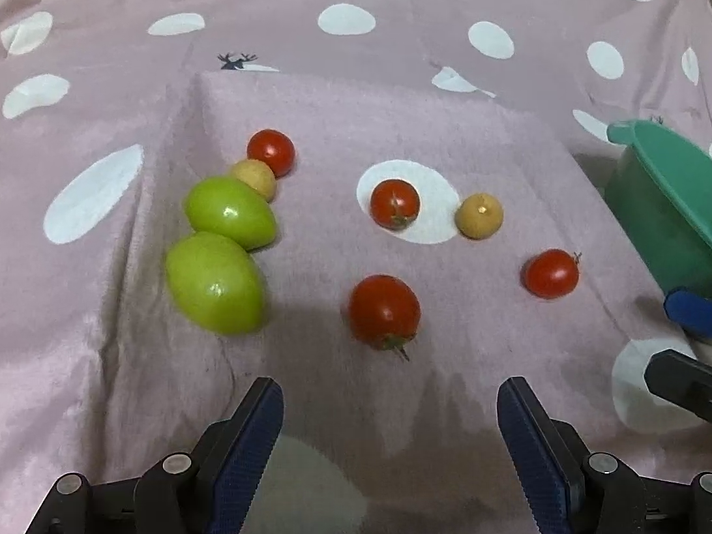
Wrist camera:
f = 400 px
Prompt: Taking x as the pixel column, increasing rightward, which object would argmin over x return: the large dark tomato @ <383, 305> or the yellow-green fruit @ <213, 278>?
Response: the yellow-green fruit

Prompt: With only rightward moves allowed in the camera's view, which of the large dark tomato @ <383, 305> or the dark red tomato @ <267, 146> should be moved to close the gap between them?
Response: the dark red tomato

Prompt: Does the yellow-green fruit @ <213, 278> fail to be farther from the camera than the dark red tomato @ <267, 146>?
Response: yes

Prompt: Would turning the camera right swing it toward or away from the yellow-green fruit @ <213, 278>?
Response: away from

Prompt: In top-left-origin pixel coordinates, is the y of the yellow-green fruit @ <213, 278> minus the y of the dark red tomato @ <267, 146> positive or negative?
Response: positive

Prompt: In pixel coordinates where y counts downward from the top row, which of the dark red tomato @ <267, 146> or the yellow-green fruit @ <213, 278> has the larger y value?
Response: the yellow-green fruit

